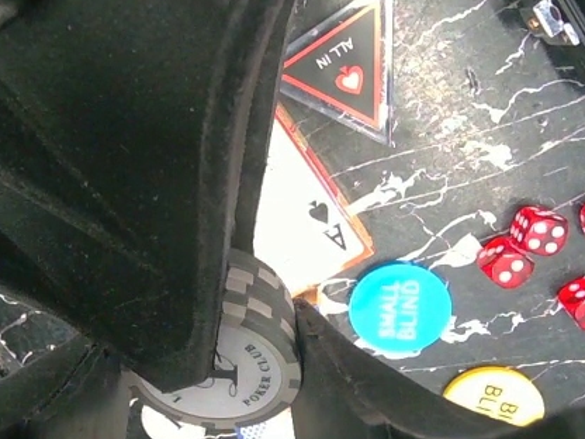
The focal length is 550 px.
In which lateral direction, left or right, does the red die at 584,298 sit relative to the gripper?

Right.

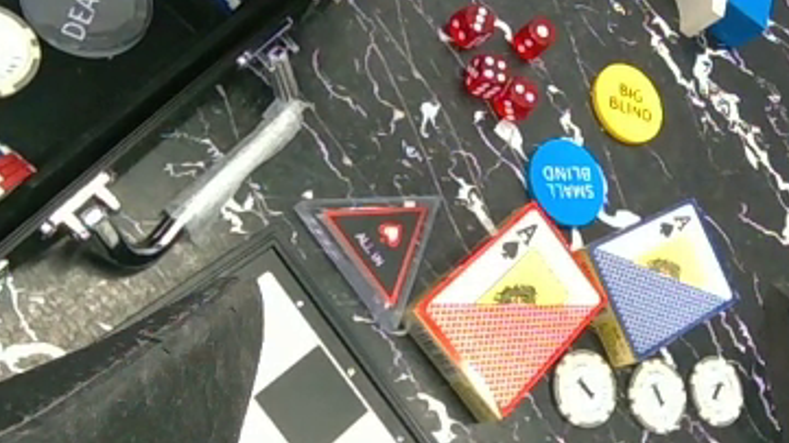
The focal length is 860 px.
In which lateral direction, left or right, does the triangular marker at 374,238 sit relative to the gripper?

Left.

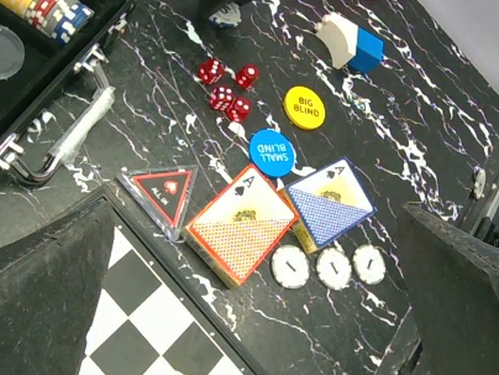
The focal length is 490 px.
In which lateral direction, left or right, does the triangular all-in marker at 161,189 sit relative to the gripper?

Left.

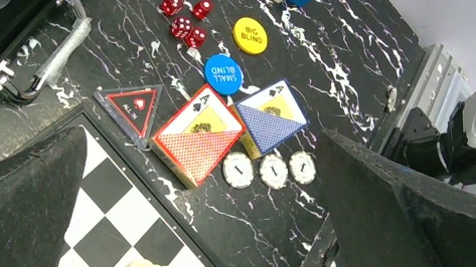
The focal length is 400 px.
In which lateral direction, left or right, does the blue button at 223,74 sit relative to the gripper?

Right.

